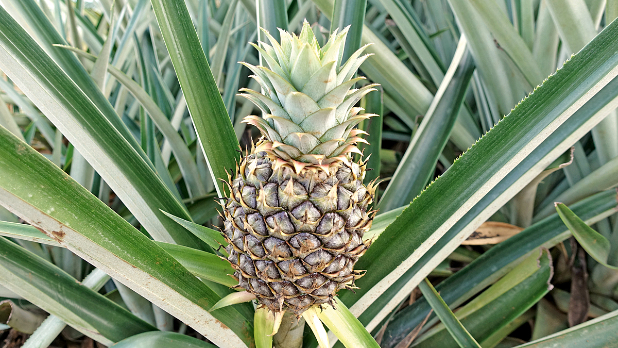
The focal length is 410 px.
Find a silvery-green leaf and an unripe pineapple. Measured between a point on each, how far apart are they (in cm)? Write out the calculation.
Silvery-green leaf: pixel (264, 103), depth: about 40.0 cm
Unripe pineapple: pixel (299, 178), depth: about 37.3 cm
Gap in the image plane: about 8.1 cm
Depth gap = 40.0 - 37.3 = 2.7 cm
Total distance = sqrt(gap in the image plane^2 + depth gap^2) = sqrt(8.1^2 + 2.7^2) = 8.5 cm
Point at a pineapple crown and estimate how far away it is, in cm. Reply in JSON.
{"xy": [307, 99], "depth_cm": 35.8}
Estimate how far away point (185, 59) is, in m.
0.46
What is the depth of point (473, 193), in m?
0.42
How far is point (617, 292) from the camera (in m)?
0.59
